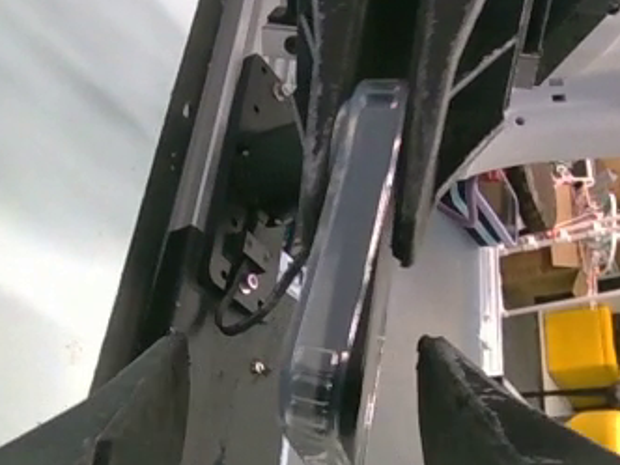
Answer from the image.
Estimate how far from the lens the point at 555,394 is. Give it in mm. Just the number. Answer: 4042
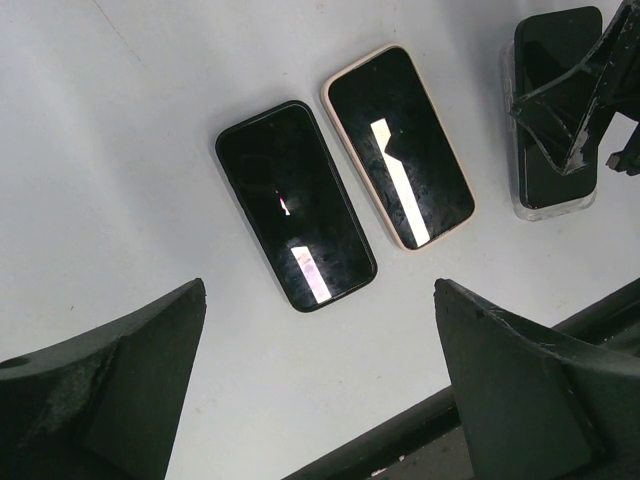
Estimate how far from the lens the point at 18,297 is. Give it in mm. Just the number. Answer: 274
